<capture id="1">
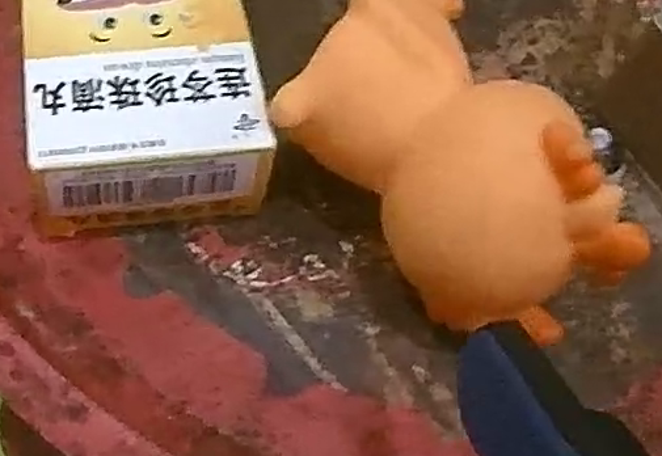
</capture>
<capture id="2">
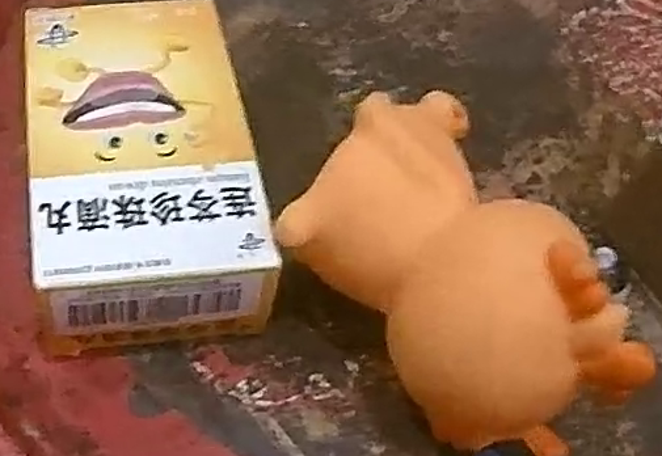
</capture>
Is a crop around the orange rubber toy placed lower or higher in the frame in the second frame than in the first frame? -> lower
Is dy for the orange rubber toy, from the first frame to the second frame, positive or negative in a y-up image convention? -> negative
